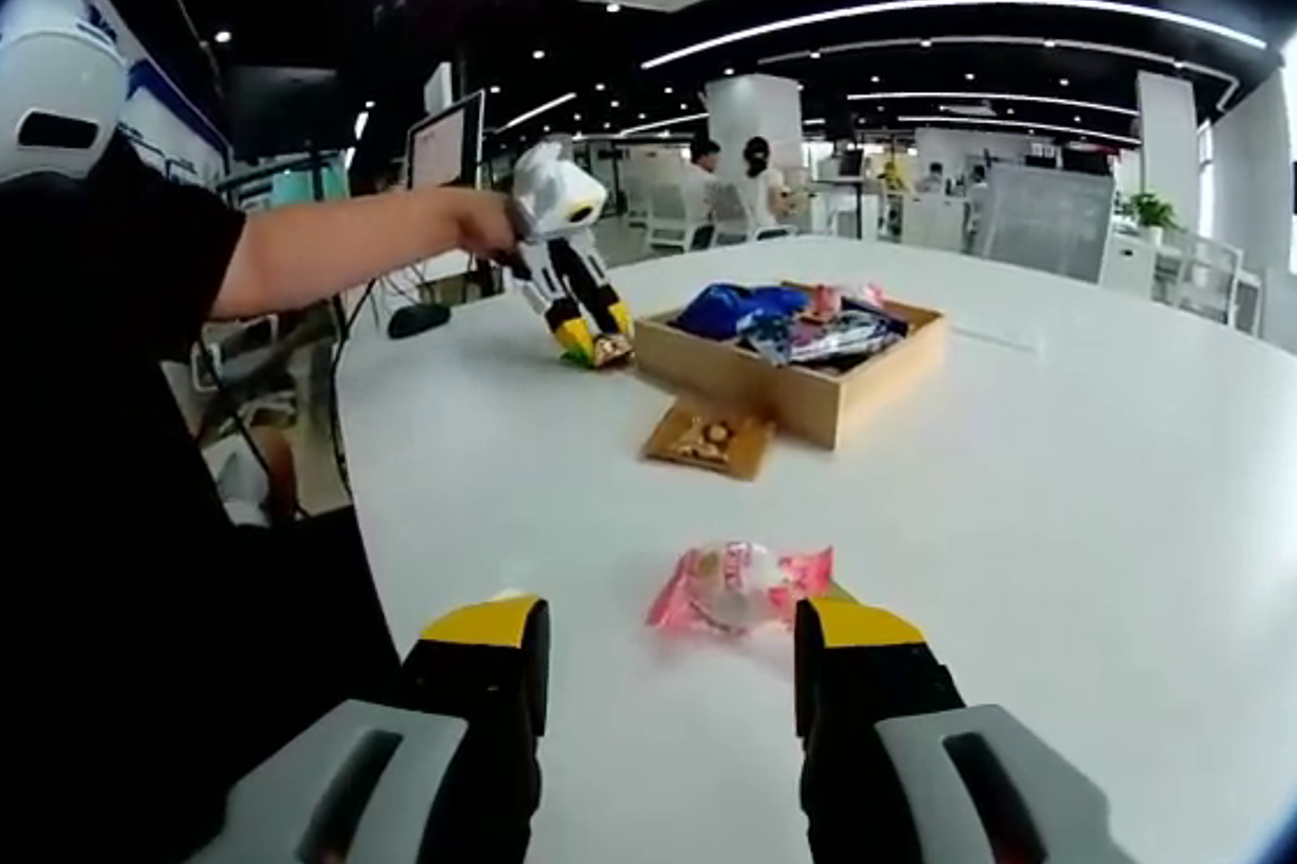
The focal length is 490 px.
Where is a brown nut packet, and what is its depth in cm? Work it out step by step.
Pixel: (723, 441)
Opposite edges: (656, 427), (763, 451)
Size in pixels = sqrt((763 - 656)**2 + (451 - 427)**2) = 110 px
True size ~ 7.0 cm
Depth = focal length * true size / size in pixels = 490 * 7.0 / 110 = 31.2 cm
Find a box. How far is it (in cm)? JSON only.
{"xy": [816, 406], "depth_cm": 28.7}
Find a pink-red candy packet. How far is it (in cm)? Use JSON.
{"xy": [730, 589], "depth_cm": 16.7}
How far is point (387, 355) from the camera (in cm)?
53.8
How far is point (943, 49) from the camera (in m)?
3.878
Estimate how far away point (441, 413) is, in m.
0.374
